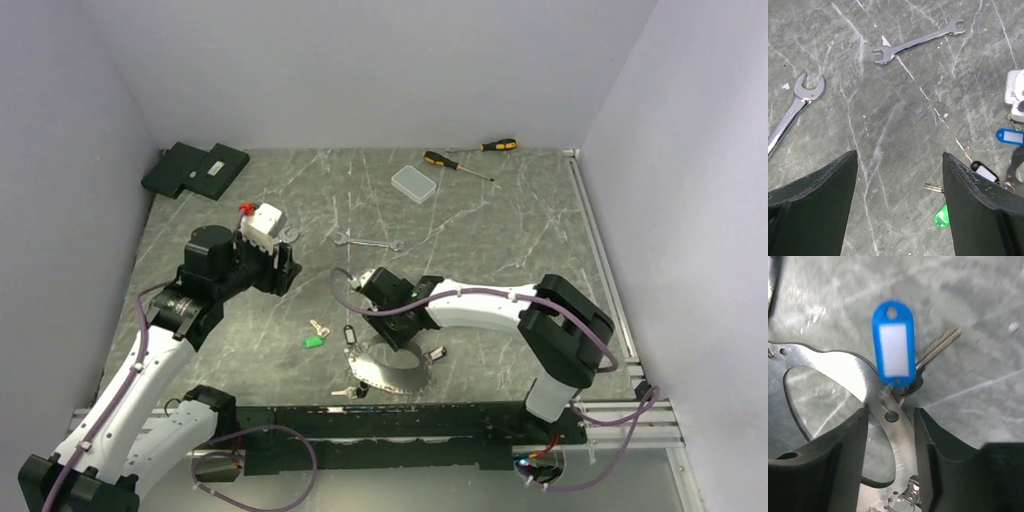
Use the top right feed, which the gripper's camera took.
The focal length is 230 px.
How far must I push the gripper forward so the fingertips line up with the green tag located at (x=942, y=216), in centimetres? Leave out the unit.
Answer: 3.1
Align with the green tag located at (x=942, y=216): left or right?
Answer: right
